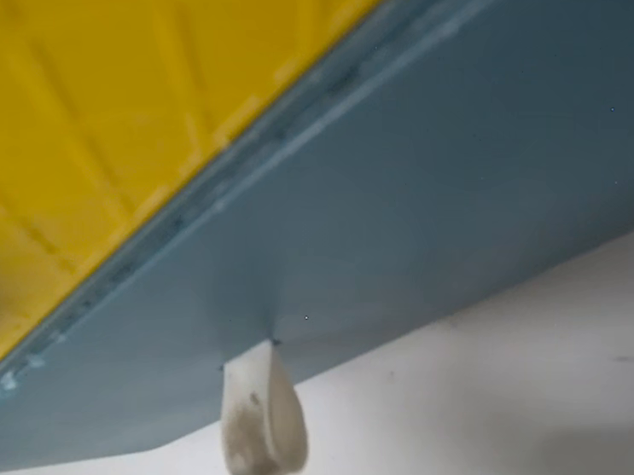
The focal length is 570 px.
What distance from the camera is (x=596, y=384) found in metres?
0.10

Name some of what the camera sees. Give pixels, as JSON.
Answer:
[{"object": "bottom blue drawer", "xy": [518, 155]}]

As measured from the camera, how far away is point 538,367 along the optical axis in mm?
106

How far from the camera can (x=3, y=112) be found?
1.86 inches

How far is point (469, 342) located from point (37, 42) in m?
0.09

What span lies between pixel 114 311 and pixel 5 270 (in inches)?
0.66

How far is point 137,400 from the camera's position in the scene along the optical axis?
4.83 inches

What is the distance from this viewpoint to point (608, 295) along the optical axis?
0.10 m

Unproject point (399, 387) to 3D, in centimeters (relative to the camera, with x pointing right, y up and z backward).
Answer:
(1.7, -3.1, -12.4)

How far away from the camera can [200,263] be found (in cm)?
7.3

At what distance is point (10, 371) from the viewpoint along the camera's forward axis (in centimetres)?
9.3

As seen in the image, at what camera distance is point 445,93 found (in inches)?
2.20

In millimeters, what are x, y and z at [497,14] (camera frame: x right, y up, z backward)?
(14, 17, -49)

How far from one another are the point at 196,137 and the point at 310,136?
11mm
